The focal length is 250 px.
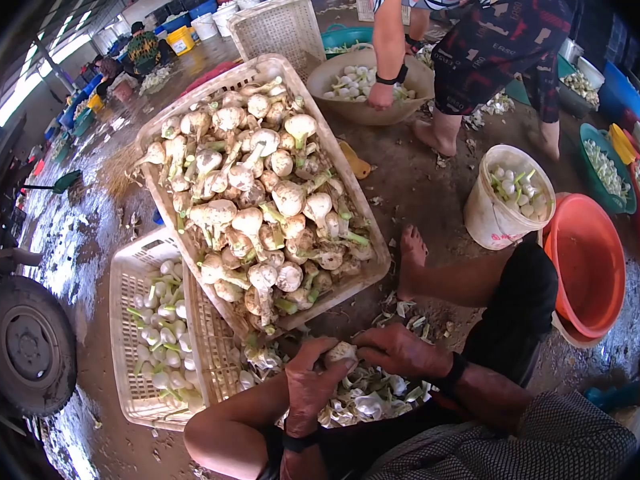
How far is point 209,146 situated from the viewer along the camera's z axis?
1.291 ft

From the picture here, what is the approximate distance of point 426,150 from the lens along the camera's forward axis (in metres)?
0.892

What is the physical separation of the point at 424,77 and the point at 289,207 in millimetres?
990

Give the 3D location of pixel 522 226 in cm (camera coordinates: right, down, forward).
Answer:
(54.0, -4.3, 49.1)

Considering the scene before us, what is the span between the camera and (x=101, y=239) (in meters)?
1.051

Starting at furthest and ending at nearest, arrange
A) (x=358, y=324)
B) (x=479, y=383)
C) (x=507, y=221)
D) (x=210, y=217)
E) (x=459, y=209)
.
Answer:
(x=459, y=209)
(x=358, y=324)
(x=507, y=221)
(x=210, y=217)
(x=479, y=383)

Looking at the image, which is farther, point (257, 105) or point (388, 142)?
point (388, 142)

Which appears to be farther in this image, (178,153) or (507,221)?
(507,221)

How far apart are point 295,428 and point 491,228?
2.329ft

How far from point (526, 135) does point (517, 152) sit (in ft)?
2.011

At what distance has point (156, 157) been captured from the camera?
37.6 centimetres

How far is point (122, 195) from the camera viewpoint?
1.134m

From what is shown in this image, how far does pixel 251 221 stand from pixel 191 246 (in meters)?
0.160

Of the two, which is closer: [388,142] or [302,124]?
[302,124]

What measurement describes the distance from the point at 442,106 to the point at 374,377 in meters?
0.849

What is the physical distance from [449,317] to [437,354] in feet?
1.357

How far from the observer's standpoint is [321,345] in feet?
1.131

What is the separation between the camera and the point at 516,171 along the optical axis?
1.951 feet

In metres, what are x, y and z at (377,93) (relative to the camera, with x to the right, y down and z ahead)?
(0.184, -0.478, 0.684)

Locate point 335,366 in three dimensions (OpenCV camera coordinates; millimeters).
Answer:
(23, 183, 322)

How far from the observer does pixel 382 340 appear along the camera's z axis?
0.323 meters

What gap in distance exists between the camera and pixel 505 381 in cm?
24.3

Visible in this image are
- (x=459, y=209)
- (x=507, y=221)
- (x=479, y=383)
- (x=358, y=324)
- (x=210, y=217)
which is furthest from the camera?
(x=459, y=209)
